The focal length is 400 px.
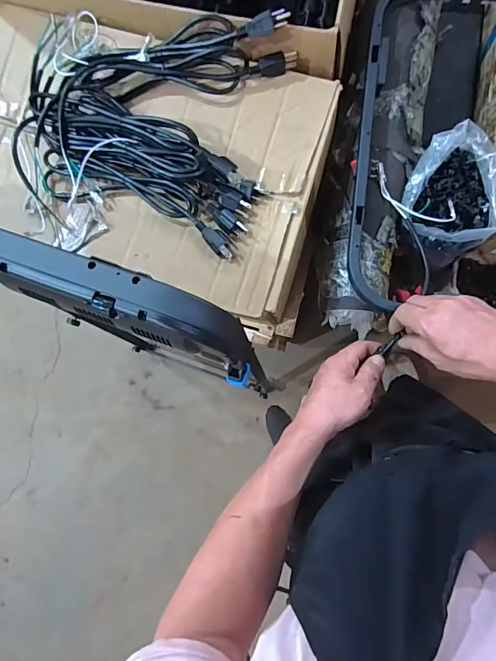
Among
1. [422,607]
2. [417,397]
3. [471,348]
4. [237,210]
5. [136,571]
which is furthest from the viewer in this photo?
[136,571]

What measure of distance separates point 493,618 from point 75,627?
5.538 ft

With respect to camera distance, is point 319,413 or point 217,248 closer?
point 319,413

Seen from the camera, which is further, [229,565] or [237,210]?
[237,210]

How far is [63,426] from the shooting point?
1568mm

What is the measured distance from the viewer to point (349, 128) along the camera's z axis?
0.584m

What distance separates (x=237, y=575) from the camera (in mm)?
401

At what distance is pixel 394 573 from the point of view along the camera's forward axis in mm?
275

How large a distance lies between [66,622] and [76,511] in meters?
0.375

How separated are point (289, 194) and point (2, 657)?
1926mm

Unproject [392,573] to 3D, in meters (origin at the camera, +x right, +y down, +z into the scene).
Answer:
(0.099, 0.167, 0.276)

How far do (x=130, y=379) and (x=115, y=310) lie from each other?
1.171 metres

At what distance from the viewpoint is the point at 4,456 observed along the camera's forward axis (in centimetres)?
161.4

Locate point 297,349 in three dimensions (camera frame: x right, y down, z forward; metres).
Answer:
(0.173, 0.063, 1.376)

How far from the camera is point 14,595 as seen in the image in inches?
59.53

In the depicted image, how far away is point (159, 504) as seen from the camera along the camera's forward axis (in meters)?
1.526

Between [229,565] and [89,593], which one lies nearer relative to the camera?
[229,565]

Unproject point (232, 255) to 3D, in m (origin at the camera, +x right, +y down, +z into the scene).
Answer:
(-0.020, -0.102, 0.543)

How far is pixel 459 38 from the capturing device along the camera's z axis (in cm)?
79.4

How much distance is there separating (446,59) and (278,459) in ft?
2.994

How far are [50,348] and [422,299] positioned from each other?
1476mm

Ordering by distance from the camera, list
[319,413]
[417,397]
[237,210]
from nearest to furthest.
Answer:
[319,413] < [237,210] < [417,397]

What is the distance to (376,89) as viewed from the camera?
554 mm
